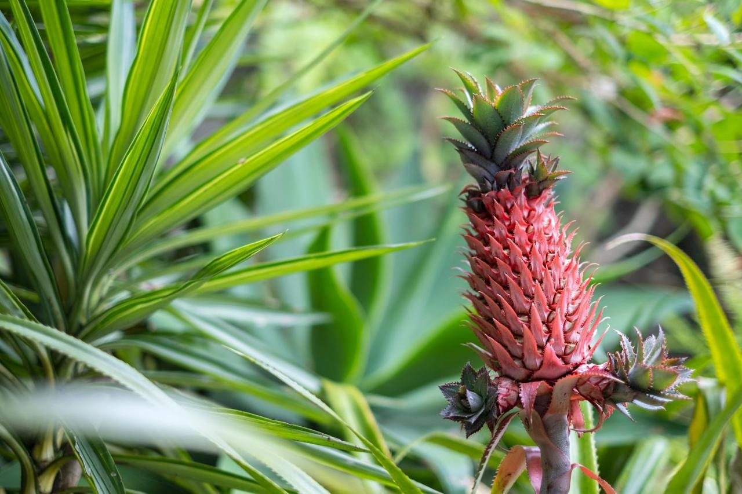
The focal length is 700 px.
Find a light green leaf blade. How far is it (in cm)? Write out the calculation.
Location: (277, 218)
Edges: (114, 263), (447, 188)
Apparent size = sqrt((447 - 114)^2 + (263 - 188)^2) = 341 px
True size ≈ 30.4 cm
Distance from the camera = focal length * true size / apparent size = 700 * 30.4 / 341 = 62.4 cm
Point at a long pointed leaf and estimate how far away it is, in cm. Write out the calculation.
Location: (277, 120)
Edges: (155, 189), (429, 47)
Apparent size = sqrt((429 - 155)^2 + (189 - 47)^2) = 309 px
True size ≈ 24.5 cm
Distance from the camera = focal length * true size / apparent size = 700 * 24.5 / 309 = 55.5 cm
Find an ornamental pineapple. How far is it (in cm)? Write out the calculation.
Location: (521, 242)
Edges: (488, 79), (545, 378)
Apparent size = sqrt((545 - 488)^2 + (378 - 79)^2) = 304 px
True size ≈ 18.2 cm
Distance from the camera = focal length * true size / apparent size = 700 * 18.2 / 304 = 41.9 cm
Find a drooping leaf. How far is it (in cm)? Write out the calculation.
Location: (296, 266)
Edges: (198, 291), (418, 242)
Apparent size = sqrt((418 - 198)^2 + (291 - 242)^2) = 225 px
True size ≈ 17.3 cm
Distance from the camera = focal length * true size / apparent size = 700 * 17.3 / 225 = 53.8 cm
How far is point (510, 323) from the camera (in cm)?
40.9
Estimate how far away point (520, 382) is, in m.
0.406
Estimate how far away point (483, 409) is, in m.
0.395
